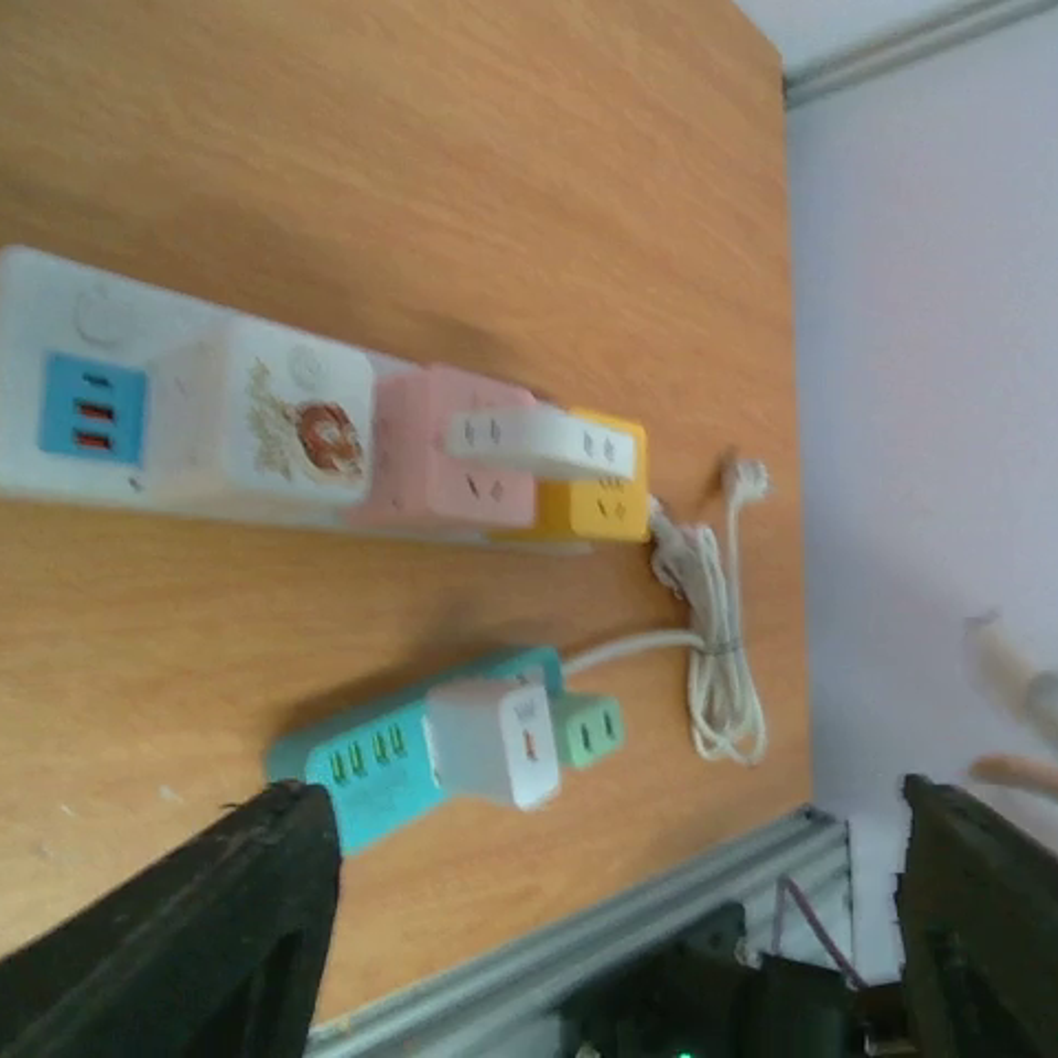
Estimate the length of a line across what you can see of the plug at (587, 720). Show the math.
Actual span ~ 3.3 cm
Edges: (583, 695), (595, 764)
Span in pixels = sqrt((595 - 583)**2 + (764 - 695)**2) = 70 px
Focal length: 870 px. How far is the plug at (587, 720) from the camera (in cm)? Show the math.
Depth = focal length * actual span / span in pixels = 870 * 3.3 / 70 = 41.0 cm
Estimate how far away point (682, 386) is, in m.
0.637
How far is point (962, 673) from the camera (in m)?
0.745
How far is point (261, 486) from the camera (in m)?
0.271
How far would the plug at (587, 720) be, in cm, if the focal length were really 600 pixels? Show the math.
Depth = focal length * actual span / span in pixels = 600 * 3.3 / 70 = 28.3 cm
